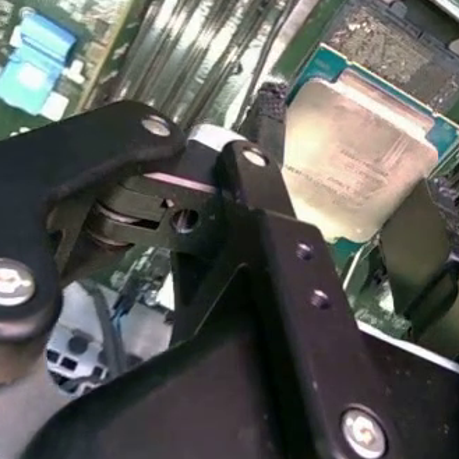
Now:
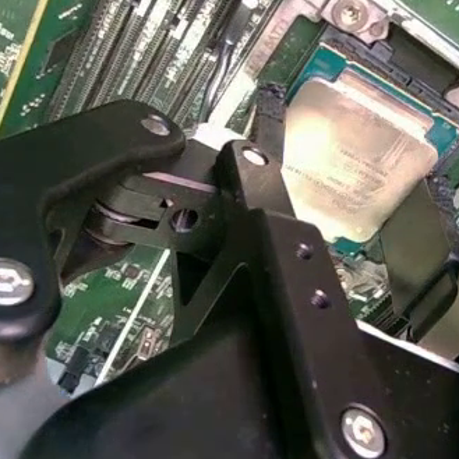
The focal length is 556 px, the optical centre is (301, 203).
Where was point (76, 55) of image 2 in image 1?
[151, 13]
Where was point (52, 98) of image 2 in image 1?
[129, 49]
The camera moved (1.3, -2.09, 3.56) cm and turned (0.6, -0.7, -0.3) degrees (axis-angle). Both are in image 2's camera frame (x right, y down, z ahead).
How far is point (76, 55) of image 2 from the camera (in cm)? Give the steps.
Match in image 1: (151, 13)
Lens distortion: small
Without the rotation = (151, 13) rotated by (-0.6, 0.7, 0.3) degrees = (160, 19)
Shift in x = 160 - 76 = 84 px
Pixels from centre = 160 - 301 = -141 px
Depth = (focal length * move right - pixels from centre * move ahead) / shift = (556 * 1.3 - (-141) * 3.56) / 84 = (722.8 - (-501.96)) / 84 = 1224.76 / 84 = 14.6 cm
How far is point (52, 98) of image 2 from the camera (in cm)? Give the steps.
Match in image 1: (129, 49)
Lens distortion: small
Without the rotation = (129, 49) rotated by (-0.6, 0.7, 0.3) degrees = (138, 55)
Shift in x = 138 - 52 = 86 px
Pixels from centre = 138 - 301 = -163 px
Depth = (focal length * move right - pixels from centre * move ahead) / shift = (556 * 1.3 - (-163) * 3.56) / 86 = (722.8 - (-580.28)) / 86 = 1303.08 / 86 = 15.2 cm
